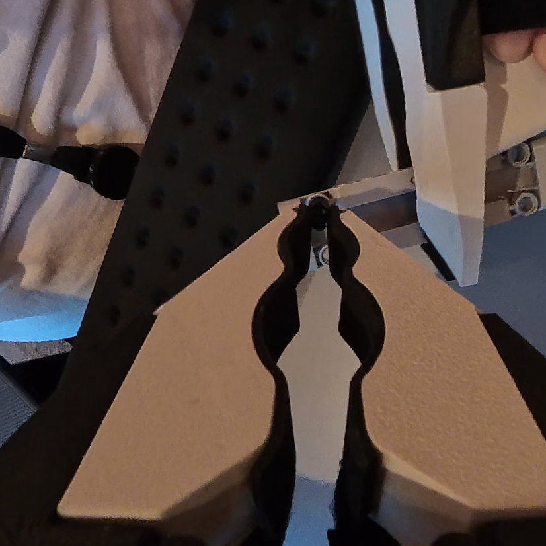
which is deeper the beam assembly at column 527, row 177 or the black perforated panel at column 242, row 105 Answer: the black perforated panel
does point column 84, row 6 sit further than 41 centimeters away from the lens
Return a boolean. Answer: false
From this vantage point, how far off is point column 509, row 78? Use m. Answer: 0.138 meters
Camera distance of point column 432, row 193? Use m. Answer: 0.146 meters
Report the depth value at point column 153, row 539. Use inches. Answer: 2.6 inches
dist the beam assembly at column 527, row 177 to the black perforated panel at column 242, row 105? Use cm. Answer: 13.2 centimeters
